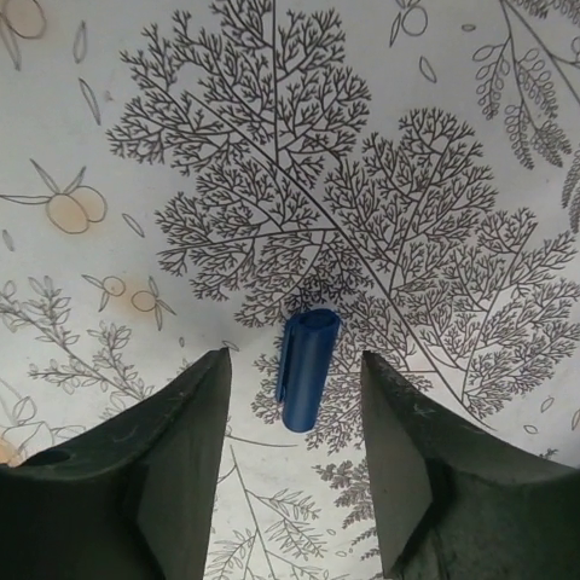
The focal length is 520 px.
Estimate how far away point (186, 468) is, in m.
0.10
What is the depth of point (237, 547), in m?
0.21
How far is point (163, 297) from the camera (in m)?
0.14
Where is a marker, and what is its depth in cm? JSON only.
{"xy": [313, 326], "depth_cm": 14.4}
